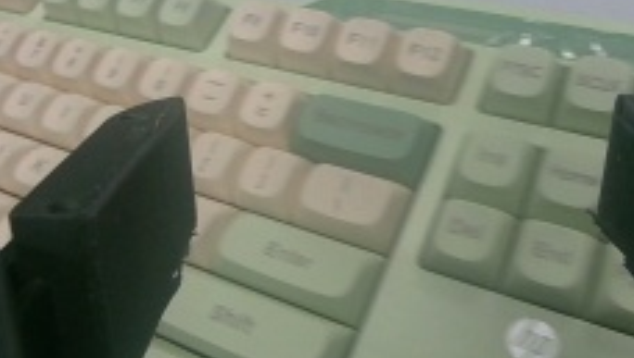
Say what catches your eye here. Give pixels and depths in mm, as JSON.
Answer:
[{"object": "keyboard", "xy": [379, 209], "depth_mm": 144}]

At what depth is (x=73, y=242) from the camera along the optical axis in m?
0.072

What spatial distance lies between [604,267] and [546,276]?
0.012m

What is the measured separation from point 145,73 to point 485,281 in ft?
0.388

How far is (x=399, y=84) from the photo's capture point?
0.163m

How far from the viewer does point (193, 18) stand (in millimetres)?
192

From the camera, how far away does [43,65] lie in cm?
20.4

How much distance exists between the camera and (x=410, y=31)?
163 millimetres

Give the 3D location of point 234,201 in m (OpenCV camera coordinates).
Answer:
(-0.021, 0.006, 0.162)

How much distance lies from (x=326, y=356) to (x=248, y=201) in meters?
0.047

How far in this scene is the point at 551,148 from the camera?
14.0cm

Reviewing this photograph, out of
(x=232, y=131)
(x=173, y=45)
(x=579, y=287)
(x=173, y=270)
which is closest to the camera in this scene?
(x=173, y=270)

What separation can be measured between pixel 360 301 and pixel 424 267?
0.017m

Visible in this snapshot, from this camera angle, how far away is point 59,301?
0.074m

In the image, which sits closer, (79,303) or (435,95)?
(79,303)

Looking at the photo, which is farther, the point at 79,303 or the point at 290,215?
the point at 290,215

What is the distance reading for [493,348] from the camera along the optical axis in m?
0.128

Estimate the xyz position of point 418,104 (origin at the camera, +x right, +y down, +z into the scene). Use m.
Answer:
(0.028, -0.021, 0.162)
